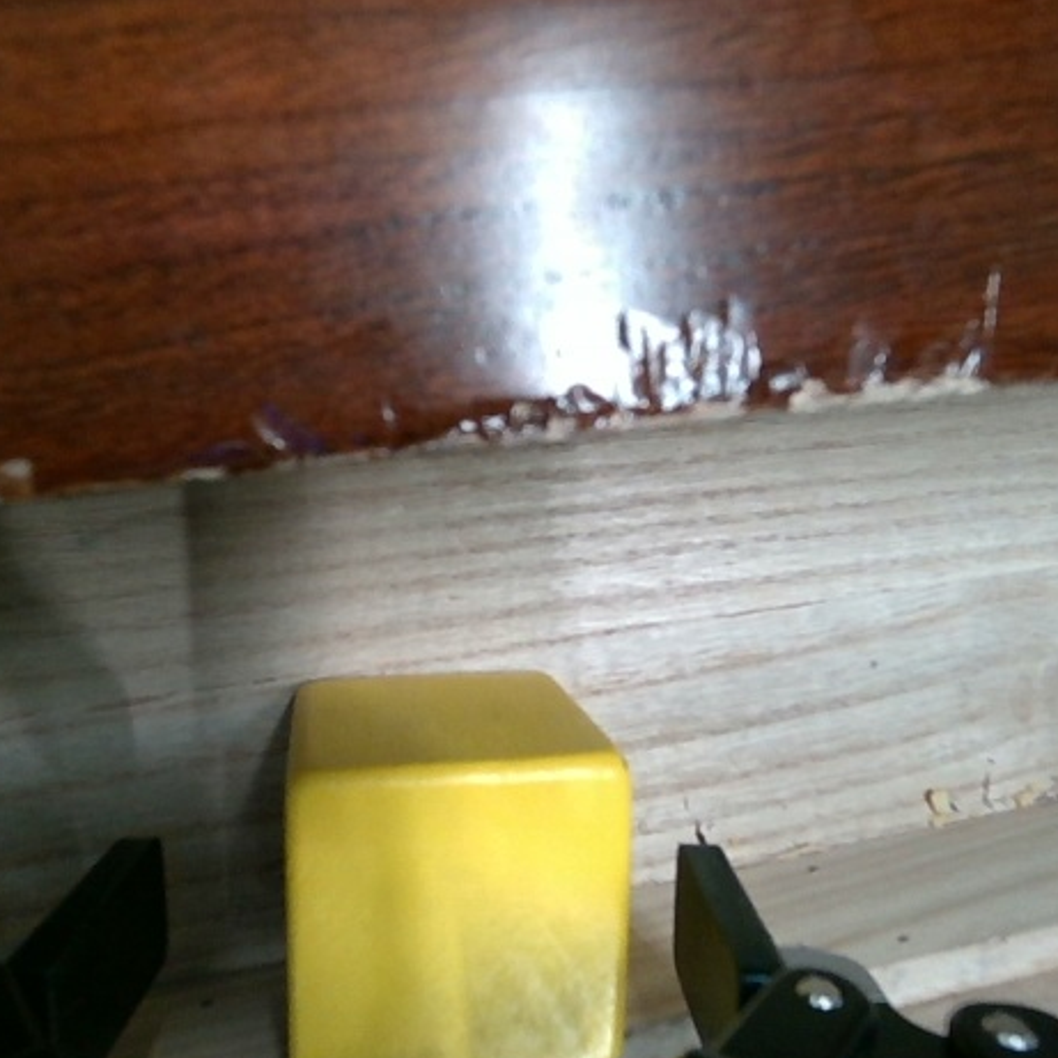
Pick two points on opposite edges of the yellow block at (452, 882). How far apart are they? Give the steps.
Physical size ≈ 4.8 cm
Edge pixels: (288, 882), (627, 882)
Apparent size = 627 − 288 = 339 px
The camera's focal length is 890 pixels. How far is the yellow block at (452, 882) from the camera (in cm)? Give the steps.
Depth = focal length × physical size / apparent size = 890 × 4.8 / 339 = 12.6 cm
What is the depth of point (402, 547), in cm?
16.4
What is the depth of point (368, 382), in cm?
7.5
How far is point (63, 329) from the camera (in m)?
0.071
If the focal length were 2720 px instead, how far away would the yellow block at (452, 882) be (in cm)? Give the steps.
Depth = focal length × physical size / apparent size = 2720 × 4.8 / 339 = 38.5 cm
